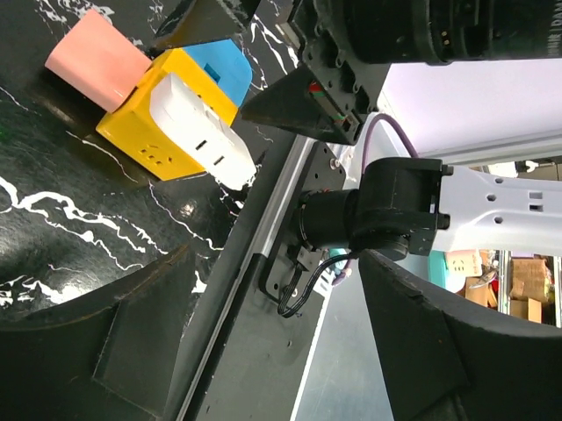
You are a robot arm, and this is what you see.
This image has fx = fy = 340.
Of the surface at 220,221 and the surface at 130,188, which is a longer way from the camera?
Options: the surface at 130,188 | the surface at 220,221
the surface at 220,221
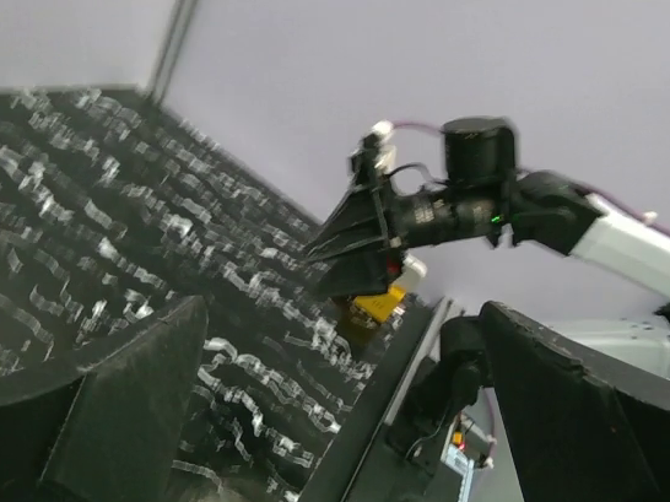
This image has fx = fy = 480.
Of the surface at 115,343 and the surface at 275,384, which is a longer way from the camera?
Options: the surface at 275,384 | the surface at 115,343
the surface at 275,384
